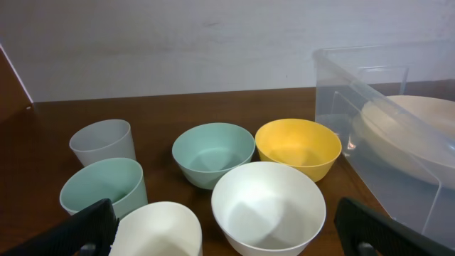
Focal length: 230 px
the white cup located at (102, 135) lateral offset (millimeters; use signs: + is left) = 185
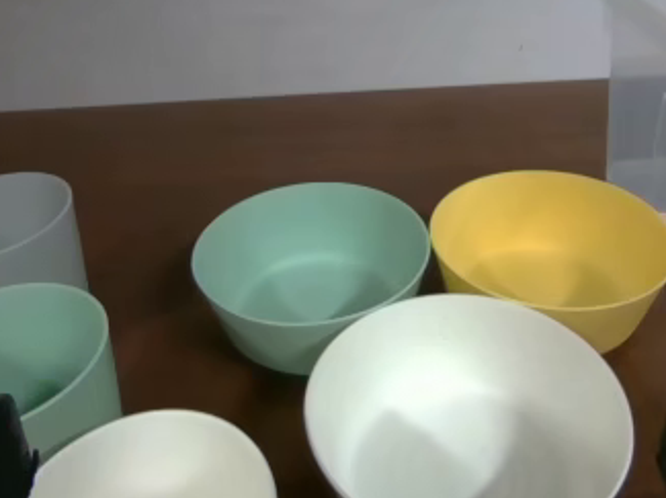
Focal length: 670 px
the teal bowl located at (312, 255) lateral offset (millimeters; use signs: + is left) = 24
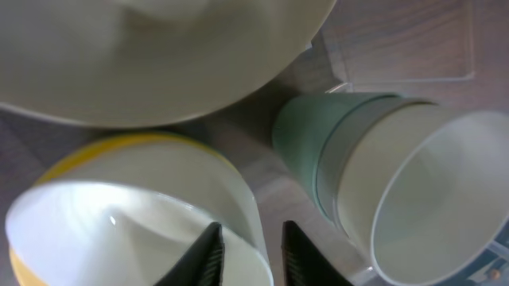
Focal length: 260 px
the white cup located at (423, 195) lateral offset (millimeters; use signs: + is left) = -91
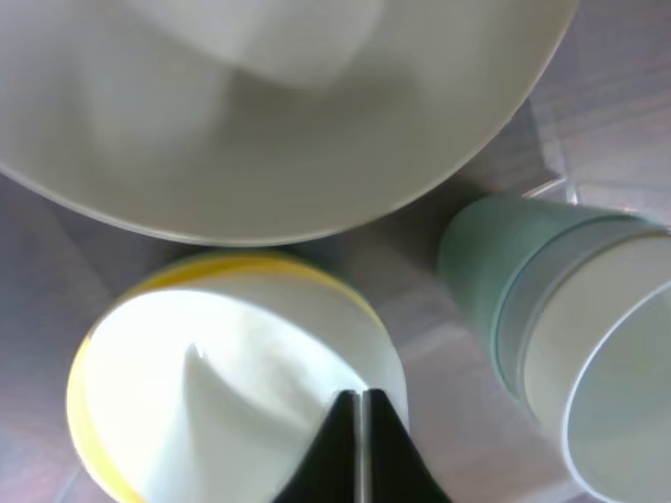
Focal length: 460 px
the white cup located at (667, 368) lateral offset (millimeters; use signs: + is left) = -103
